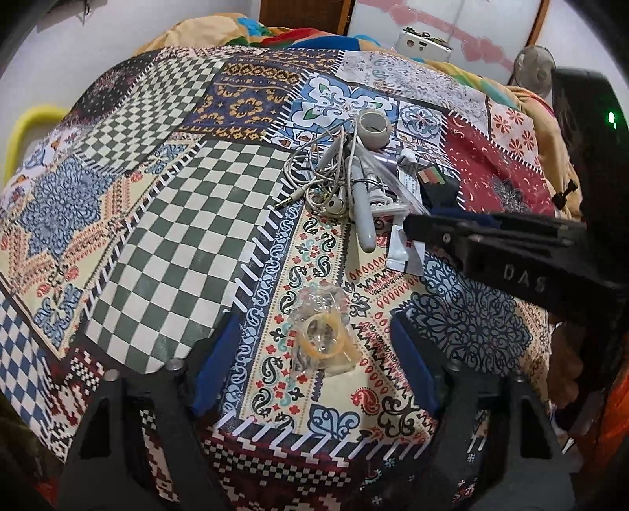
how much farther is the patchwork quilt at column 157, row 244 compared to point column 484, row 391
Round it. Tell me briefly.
It's 9 cm farther away.
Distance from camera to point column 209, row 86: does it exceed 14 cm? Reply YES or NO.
YES
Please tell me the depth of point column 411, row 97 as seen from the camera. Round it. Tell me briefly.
Depth: 27 cm.
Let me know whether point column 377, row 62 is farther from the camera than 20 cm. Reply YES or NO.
YES
